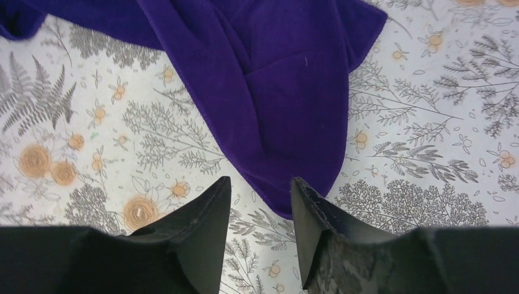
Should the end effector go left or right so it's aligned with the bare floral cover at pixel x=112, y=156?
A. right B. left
B
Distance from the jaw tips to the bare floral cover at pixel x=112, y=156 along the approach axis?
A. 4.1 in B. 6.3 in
A
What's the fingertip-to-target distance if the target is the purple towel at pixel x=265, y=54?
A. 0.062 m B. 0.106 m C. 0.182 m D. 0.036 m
C
